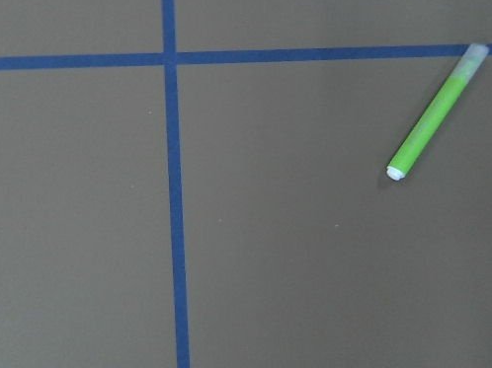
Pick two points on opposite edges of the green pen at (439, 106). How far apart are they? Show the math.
Physical size ≈ 13.8 cm
Endpoints: (391, 178), (481, 45)
Apparent size = √((481 − 391)² + (178 − 45)²) = 161 px
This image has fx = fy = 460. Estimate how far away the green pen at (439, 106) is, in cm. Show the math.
Distance = focal length × physical size / apparent size = 460 × 13.8 / 161 = 39.4 cm
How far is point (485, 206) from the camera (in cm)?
39.6
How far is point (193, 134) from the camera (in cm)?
37.0
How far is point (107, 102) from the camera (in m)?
0.364
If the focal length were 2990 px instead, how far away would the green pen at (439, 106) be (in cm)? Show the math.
Distance = focal length × physical size / apparent size = 2990 × 13.8 / 161 = 256.3 cm
